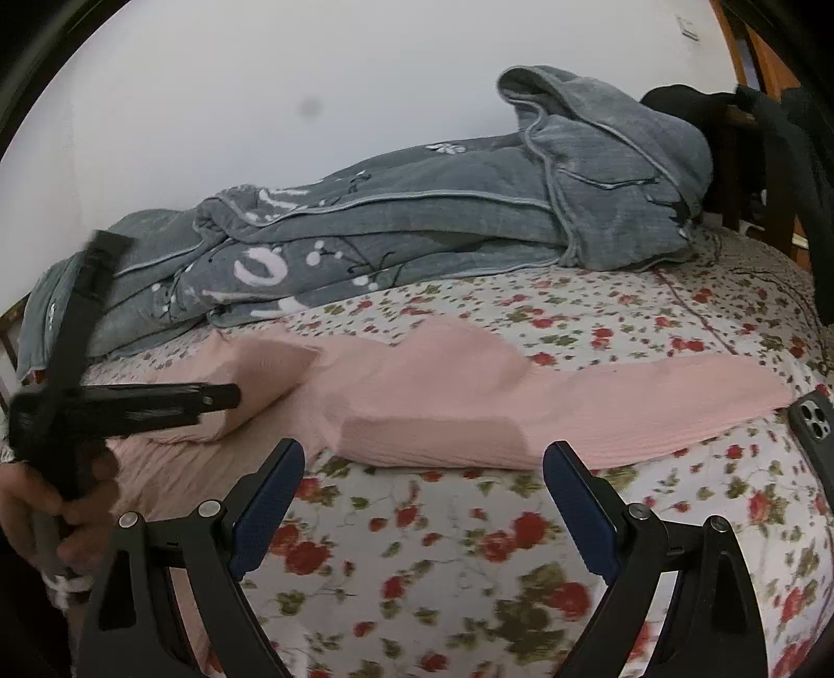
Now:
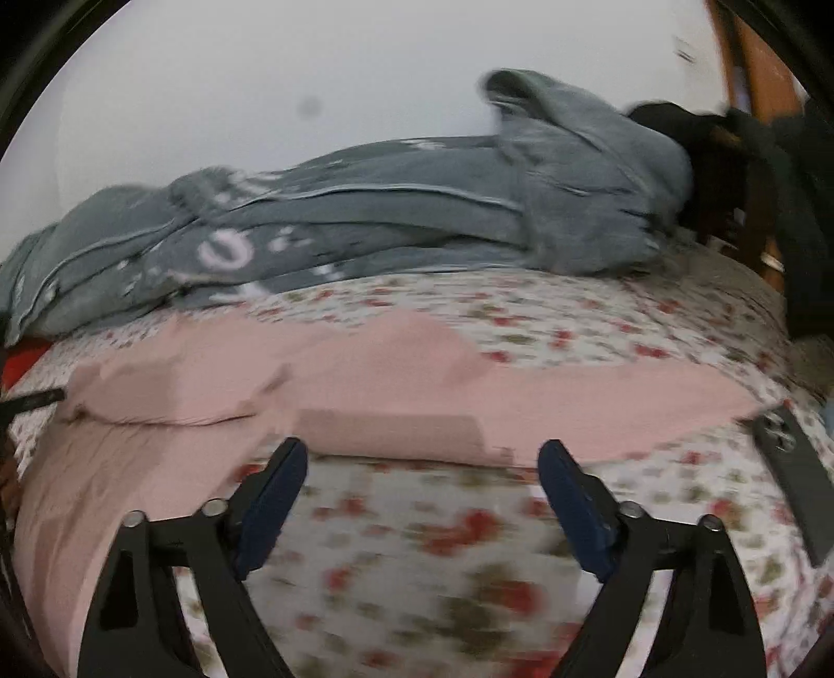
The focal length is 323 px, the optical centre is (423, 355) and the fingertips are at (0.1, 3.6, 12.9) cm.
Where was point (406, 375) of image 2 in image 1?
[452, 384]
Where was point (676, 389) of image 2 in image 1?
[714, 382]
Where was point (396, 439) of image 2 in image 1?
[440, 447]
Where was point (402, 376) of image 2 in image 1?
[448, 386]
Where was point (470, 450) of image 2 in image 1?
[514, 455]
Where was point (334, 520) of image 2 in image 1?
[388, 530]
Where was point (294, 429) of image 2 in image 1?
[343, 442]
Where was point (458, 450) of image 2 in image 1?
[503, 455]
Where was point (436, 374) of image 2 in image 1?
[479, 380]
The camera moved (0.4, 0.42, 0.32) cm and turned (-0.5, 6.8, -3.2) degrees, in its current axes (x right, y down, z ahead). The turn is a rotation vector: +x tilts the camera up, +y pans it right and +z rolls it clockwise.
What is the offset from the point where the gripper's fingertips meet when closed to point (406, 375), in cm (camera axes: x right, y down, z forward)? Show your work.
Same point in image 1: (452, 384)
Lens distortion: small
Without the rotation = (452, 384) rotated by (0.5, -6.8, 3.2) degrees = (412, 382)
Parallax in y = 382 − 375 = 7 px, too small to triangulate
Estimated depth ≈ 19.6 cm
Right of the camera = (x − centre x) × depth / focal length = (406 − 423) × 19.6 / 323 = -1.0 cm
Down from the camera = (y − centre y) × depth / focal length = (375 − 355) × 19.6 / 323 = 1.2 cm
From the fingertips = (right, down, depth) − fingertips = (-1.0, 1.2, 19.6) − (0.1, 3.6, 12.9) = (-1.1, -2.4, 6.7) cm
Is that point where the fingertips would close? no
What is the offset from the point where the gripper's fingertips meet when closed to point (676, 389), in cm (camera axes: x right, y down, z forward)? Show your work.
Same point in image 1: (714, 382)
Lens distortion: too large to triangulate
Estimated depth ≈ 19.3 cm
Right of the camera ≈ 19.7 cm
Down from the camera ≈ 2.6 cm
From the fingertips = (right, down, depth) − fingertips = (19.7, 2.6, 19.3) − (0.1, 3.6, 12.9) = (19.6, -1.0, 6.4) cm
Is that point where the fingertips would close? no
